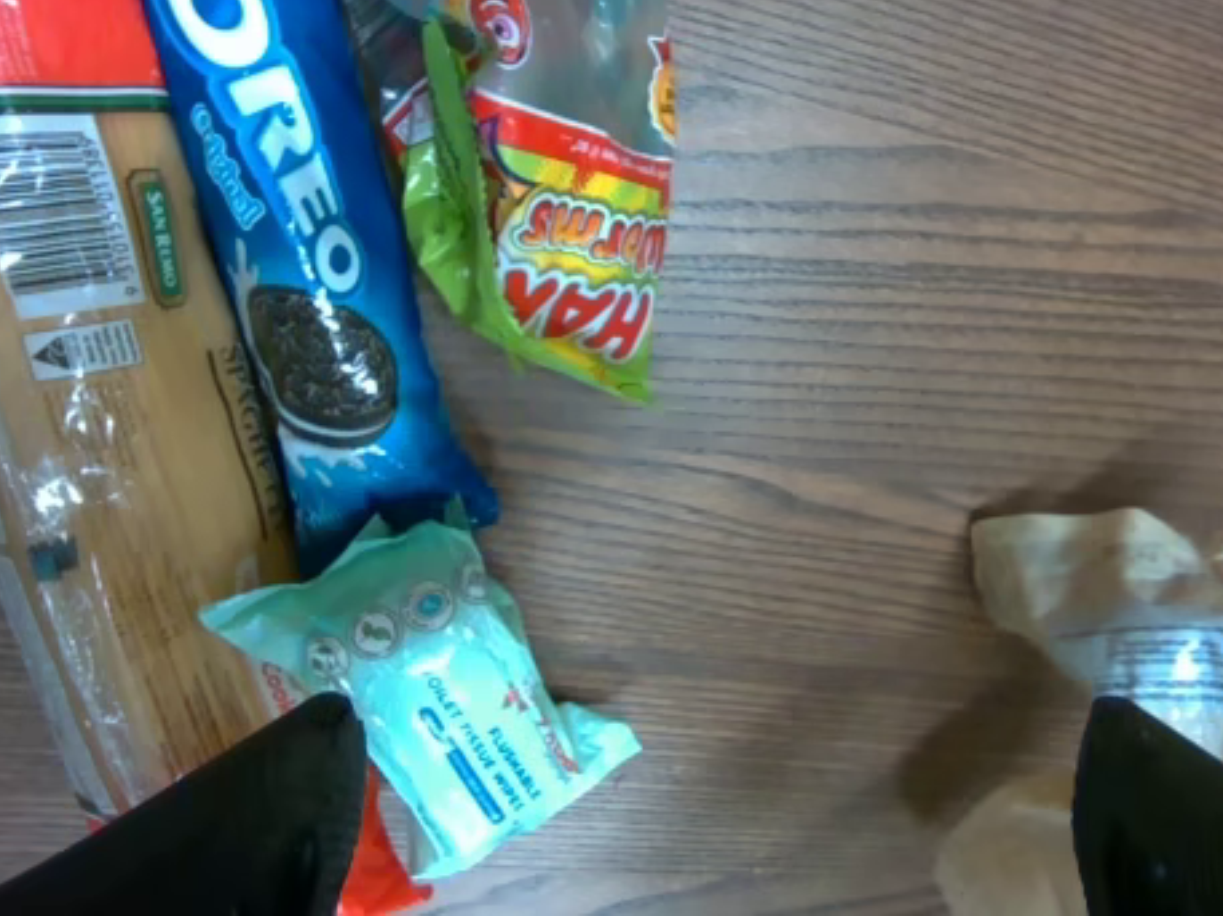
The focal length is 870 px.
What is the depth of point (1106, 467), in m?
0.344
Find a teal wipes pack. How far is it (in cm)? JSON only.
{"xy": [394, 633], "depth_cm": 23.7}
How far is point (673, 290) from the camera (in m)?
0.287
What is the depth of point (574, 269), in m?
0.230
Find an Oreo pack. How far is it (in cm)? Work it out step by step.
Location: (274, 124)
Edge pixels: (221, 264), (396, 213)
Span in the image = √((396 - 221)² + (264 - 213)²) = 182 px
Physical span ≈ 4.7 cm
Distance from the camera = focal length × physical span / span in the image = 870 × 4.7 / 182 = 22.5 cm
